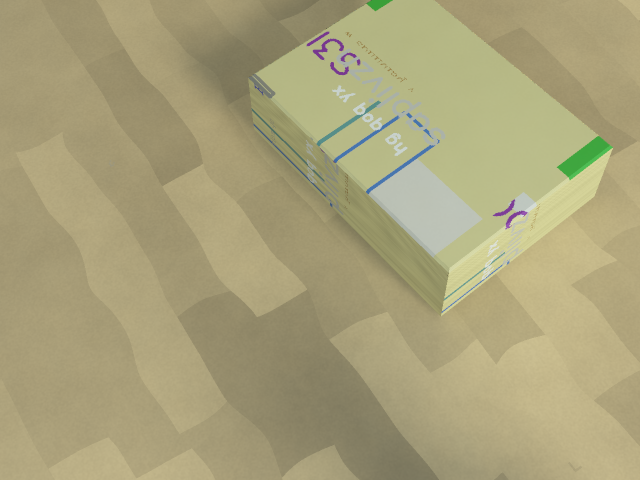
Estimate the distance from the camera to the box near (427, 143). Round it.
0.30 m

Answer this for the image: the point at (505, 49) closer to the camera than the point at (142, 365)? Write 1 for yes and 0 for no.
0

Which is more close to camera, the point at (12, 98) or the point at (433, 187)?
the point at (433, 187)

